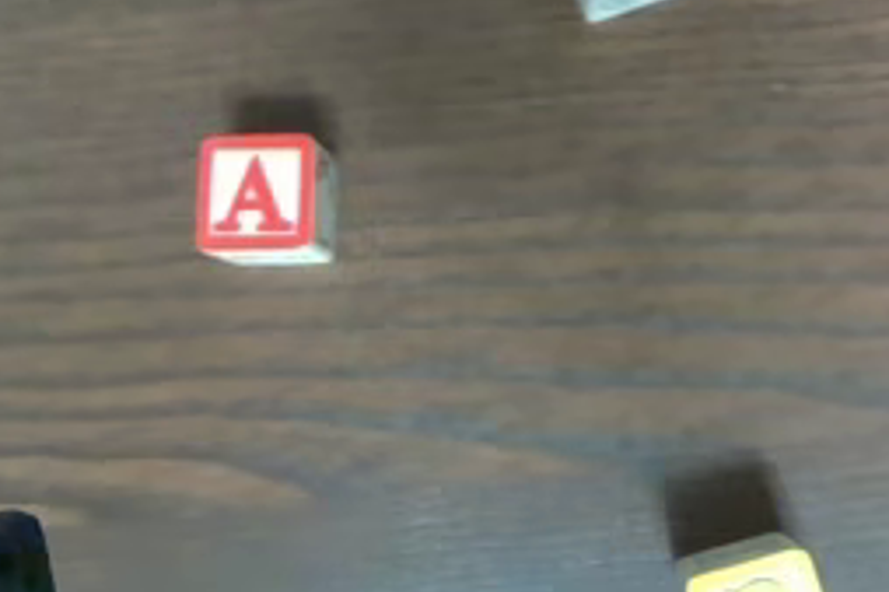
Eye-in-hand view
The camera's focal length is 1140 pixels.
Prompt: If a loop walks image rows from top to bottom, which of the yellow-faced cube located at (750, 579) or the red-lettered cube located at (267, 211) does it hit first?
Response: The red-lettered cube

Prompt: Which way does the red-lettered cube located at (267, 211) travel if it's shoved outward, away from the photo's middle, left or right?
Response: Left

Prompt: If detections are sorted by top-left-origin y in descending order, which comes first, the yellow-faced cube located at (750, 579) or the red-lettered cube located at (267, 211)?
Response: The yellow-faced cube

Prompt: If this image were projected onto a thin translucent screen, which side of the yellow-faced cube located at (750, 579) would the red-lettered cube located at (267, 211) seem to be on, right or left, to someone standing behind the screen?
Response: Right

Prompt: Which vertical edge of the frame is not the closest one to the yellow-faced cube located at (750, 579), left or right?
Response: Left

